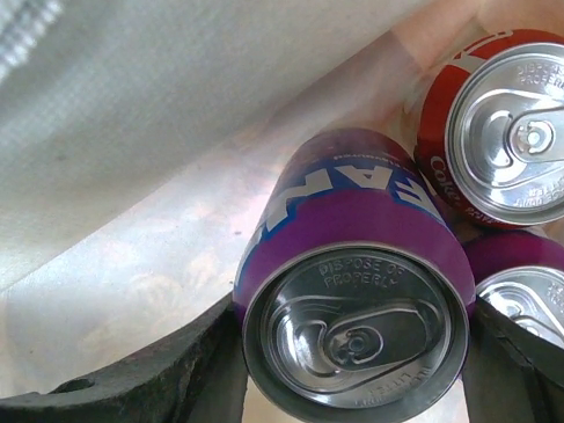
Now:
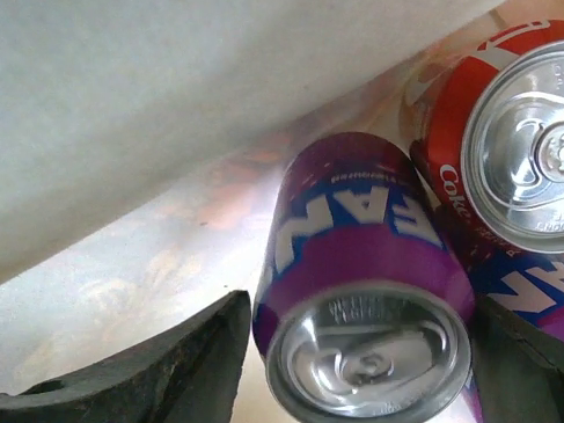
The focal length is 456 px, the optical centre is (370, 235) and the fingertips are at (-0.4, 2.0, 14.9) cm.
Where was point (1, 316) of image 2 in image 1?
[64, 294]
